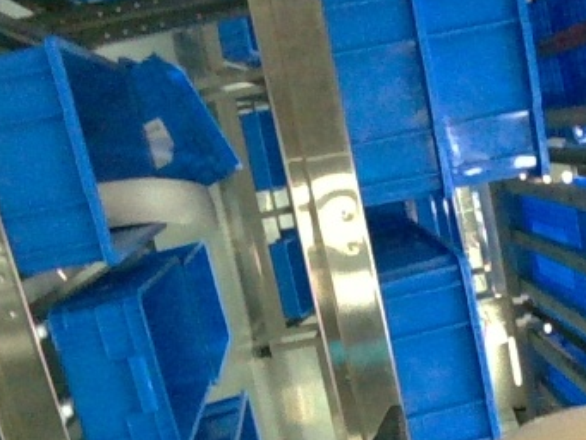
Give me the depth of the spot at pixel (119, 323).
(A) 86 centimetres
(B) 124 centimetres
=> B
What is the distance between the camera and the spot at pixel (435, 167)?
(A) 116 centimetres
(B) 39 centimetres
(C) 67 centimetres
=> A
Nearer to camera: the spot at pixel (456, 391), or the spot at pixel (293, 61)?
(A) the spot at pixel (456, 391)
(B) the spot at pixel (293, 61)
=> B
At what distance from the camera does the spot at pixel (325, 334) appear?
(A) 110 centimetres
(B) 163 centimetres
=> A
What is the distance between the camera and the spot at pixel (62, 327)?
(A) 269 centimetres
(B) 27 centimetres
(C) 58 centimetres
(D) 125 centimetres
=> D
depth from camera for the spot at pixel (409, 317)
(A) 13 centimetres
(B) 29 centimetres
(C) 133 centimetres
(D) 62 centimetres
=> C
Estimate how far the spot at pixel (435, 167) lies from the spot at pixel (409, 317) in the physical scene.
(A) 15 centimetres
(B) 155 centimetres
(C) 33 centimetres
(D) 71 centimetres
=> C
